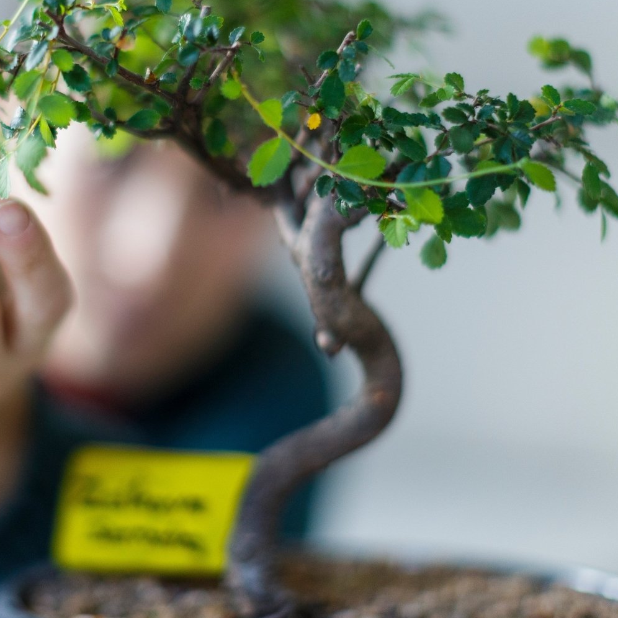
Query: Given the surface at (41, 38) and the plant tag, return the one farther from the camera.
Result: The plant tag.
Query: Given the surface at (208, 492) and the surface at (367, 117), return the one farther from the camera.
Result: The surface at (208, 492).
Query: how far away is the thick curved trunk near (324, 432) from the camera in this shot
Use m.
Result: 0.487 meters.
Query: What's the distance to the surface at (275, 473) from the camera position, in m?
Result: 0.498 meters.
